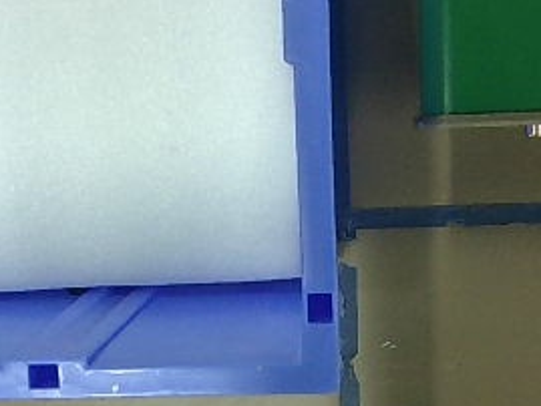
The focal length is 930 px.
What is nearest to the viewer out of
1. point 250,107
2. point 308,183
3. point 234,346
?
point 308,183

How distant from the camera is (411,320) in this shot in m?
0.44

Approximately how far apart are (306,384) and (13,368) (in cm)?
10.0

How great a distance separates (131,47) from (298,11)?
5.19 inches

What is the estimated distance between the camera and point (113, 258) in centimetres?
41.7

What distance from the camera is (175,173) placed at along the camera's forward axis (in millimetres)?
412

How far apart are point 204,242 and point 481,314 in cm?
13.8

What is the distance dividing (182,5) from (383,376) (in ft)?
0.65

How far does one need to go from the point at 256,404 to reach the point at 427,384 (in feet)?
0.28

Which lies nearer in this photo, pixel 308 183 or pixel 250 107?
pixel 308 183

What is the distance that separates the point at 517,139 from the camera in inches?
17.01

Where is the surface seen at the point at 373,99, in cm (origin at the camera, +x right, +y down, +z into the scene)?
(4.7, -4.8, 43.5)

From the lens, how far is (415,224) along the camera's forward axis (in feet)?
1.44

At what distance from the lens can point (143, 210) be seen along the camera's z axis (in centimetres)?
41.4

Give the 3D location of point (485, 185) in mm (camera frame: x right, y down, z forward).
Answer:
(100, -8, 435)

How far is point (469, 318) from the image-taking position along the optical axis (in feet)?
1.45

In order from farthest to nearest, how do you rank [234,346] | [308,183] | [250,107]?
[250,107], [234,346], [308,183]

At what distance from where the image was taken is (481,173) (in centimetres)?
43.5

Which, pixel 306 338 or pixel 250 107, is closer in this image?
pixel 306 338

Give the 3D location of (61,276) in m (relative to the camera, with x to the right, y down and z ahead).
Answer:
(-0.094, 0.033, 0.418)

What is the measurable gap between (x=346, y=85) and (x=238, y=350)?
6.25 inches

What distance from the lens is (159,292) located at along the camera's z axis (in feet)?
1.37

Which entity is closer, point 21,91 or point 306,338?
point 306,338
